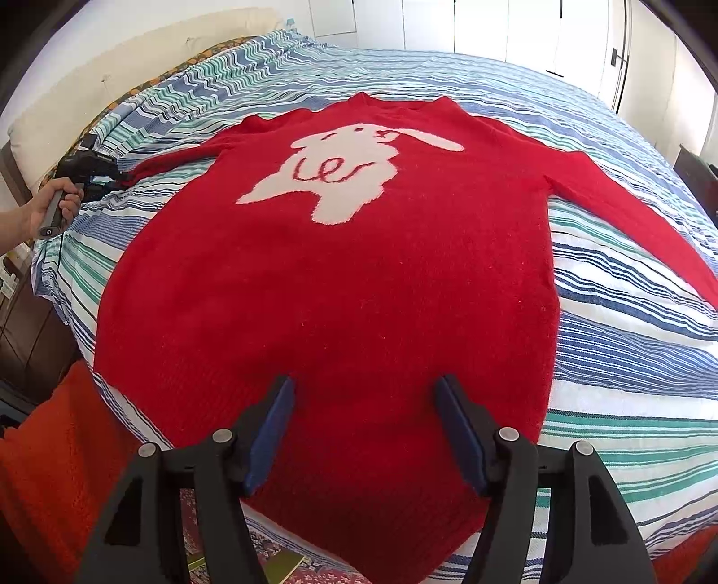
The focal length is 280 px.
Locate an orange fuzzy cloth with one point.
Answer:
(54, 471)

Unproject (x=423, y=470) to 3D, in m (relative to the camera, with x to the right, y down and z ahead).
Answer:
(0.023, 0.061, 0.090)

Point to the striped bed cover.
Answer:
[628,359]

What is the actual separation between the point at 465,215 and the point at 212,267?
169 millimetres

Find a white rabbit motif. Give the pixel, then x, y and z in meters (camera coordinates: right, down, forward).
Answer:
(350,170), at (-0.009, -0.117, 0.213)

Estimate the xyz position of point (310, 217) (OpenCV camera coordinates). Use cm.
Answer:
(-3.4, -6.0, 17.4)

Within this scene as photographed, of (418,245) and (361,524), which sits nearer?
(361,524)

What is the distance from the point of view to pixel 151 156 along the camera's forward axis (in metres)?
0.413

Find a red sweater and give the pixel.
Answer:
(337,292)

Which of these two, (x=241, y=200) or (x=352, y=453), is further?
(x=241, y=200)

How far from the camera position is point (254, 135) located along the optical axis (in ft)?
1.021

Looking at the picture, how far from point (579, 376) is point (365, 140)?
282 millimetres

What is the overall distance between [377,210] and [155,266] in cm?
17.6

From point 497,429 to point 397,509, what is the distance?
4.9cm

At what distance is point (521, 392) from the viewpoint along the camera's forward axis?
9.8cm

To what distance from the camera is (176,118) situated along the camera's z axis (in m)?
0.506

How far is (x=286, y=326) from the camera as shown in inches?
5.09

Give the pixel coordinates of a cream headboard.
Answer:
(112, 76)

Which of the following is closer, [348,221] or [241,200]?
[348,221]

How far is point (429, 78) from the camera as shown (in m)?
0.466

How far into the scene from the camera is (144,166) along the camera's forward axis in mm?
341

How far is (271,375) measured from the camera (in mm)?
118
